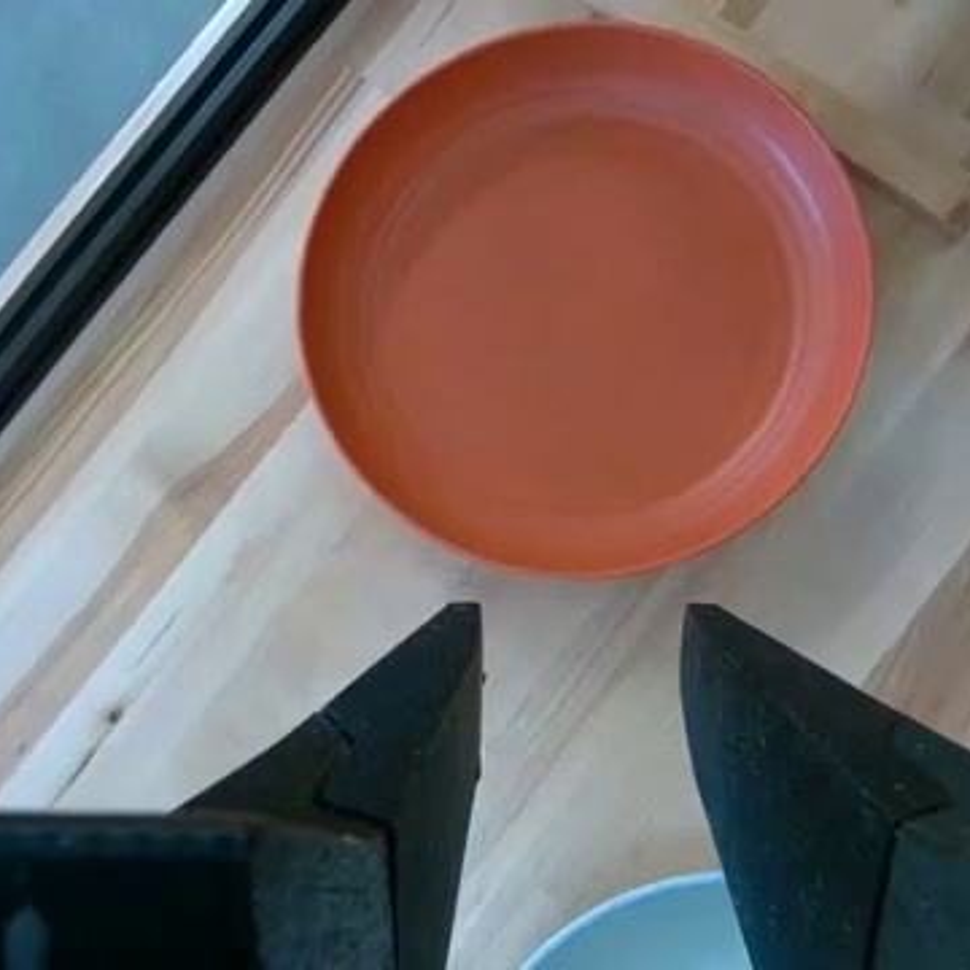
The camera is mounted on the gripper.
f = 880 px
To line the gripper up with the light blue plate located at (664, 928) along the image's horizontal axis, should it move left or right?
Right.

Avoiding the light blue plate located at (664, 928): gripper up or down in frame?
Up.

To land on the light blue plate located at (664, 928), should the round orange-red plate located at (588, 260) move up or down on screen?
Down.

